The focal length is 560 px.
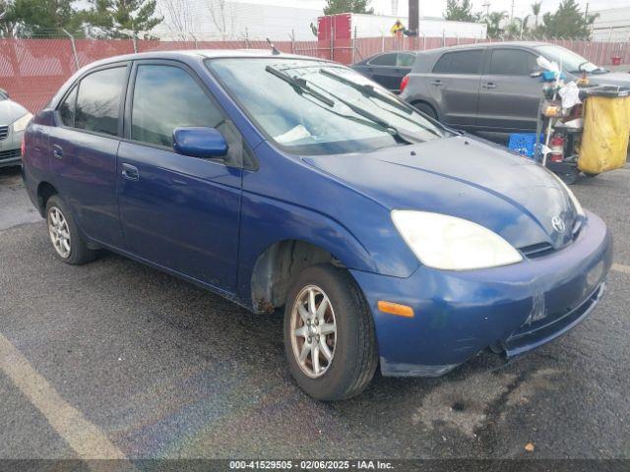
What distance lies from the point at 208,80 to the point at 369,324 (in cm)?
165

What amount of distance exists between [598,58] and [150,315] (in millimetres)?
32488

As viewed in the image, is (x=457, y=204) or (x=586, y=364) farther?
(x=586, y=364)

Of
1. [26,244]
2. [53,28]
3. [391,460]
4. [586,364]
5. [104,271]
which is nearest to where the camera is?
[391,460]

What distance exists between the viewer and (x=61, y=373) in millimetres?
2984

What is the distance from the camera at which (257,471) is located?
7.39 feet

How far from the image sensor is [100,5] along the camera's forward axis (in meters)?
26.1

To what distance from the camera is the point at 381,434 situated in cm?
243

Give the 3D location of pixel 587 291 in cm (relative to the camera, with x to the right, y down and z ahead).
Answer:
(128, 26, 262)

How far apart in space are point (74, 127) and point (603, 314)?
3.87 meters

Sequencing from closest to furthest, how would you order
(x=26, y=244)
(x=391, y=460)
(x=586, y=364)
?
(x=391, y=460), (x=586, y=364), (x=26, y=244)

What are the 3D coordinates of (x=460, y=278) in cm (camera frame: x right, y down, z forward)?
(58, 17, 223)

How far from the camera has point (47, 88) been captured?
1445 centimetres

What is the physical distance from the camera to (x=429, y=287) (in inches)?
87.1

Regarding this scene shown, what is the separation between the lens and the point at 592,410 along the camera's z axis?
253 cm

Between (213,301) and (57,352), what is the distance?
1.01 metres

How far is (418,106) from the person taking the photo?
952cm

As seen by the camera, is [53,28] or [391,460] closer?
[391,460]

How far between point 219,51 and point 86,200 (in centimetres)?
144

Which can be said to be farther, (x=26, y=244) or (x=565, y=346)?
(x=26, y=244)

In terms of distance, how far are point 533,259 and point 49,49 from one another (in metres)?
15.2

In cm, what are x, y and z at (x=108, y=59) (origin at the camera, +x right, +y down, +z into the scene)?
(-150, -129, 405)

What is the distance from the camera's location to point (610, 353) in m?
2.99
